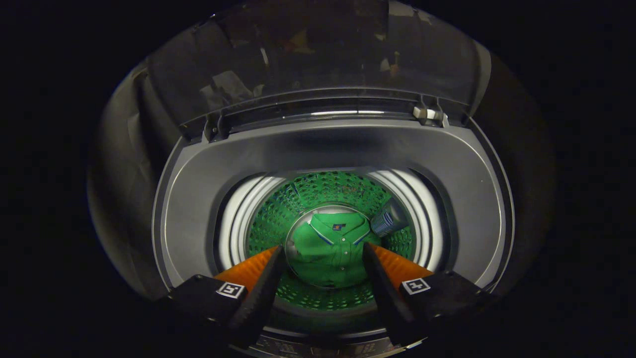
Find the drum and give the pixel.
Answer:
(318, 191)

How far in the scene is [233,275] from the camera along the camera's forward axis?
0.08 m

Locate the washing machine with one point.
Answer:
(198, 199)

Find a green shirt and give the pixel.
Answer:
(330,246)

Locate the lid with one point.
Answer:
(318, 54)
